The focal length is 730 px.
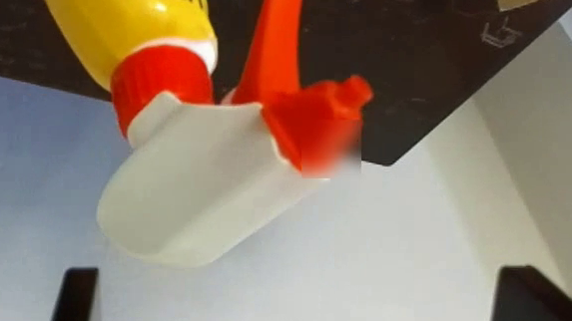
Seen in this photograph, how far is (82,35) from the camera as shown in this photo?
24.2cm

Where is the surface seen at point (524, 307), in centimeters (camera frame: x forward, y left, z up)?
(15.3, -4.6, -2.9)

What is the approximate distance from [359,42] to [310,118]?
38.6 centimetres

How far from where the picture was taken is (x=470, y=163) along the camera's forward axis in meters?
1.383

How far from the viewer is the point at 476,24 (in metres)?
0.574

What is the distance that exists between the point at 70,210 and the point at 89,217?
2.3 cm

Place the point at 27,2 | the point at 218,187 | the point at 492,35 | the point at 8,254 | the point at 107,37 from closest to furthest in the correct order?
the point at 218,187 → the point at 107,37 → the point at 27,2 → the point at 492,35 → the point at 8,254

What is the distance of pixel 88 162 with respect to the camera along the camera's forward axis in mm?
821

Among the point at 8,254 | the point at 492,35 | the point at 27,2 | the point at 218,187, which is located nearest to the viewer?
the point at 218,187

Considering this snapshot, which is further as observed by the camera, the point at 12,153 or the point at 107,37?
the point at 12,153

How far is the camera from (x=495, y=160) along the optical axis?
1450 millimetres

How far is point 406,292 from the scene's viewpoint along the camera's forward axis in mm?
1040

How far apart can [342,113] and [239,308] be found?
678 mm

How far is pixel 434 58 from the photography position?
594mm

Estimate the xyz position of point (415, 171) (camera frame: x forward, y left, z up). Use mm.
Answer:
(1254, -207, -21)

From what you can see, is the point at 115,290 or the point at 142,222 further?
the point at 115,290

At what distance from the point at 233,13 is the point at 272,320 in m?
0.455

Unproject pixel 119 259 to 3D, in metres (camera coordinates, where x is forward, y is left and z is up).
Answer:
(0.771, 0.180, -0.107)

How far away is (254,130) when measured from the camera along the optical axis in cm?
18.9

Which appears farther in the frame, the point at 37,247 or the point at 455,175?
the point at 455,175

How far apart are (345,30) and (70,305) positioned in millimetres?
437

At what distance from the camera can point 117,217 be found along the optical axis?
21.6 cm

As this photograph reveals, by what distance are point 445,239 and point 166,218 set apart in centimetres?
101.3
